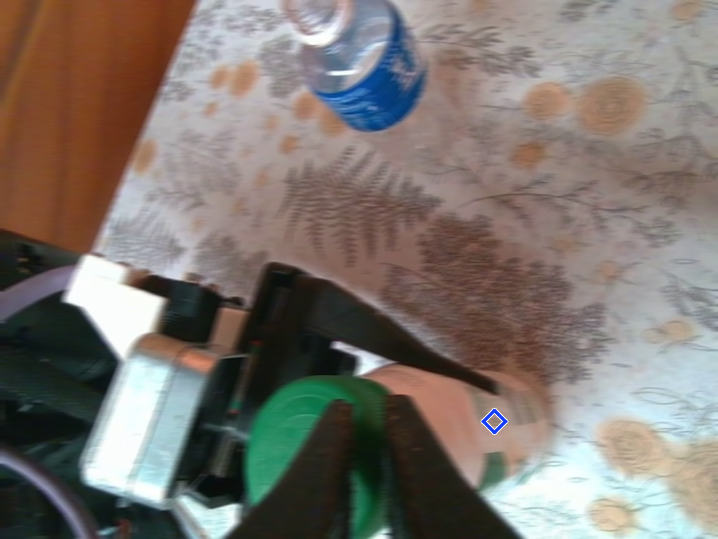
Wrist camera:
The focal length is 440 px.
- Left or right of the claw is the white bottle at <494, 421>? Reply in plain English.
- Right.
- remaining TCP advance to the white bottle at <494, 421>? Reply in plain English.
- That'd be 4.8 centimeters.
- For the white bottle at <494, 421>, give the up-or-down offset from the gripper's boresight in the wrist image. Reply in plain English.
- You need 5.0 centimeters down.
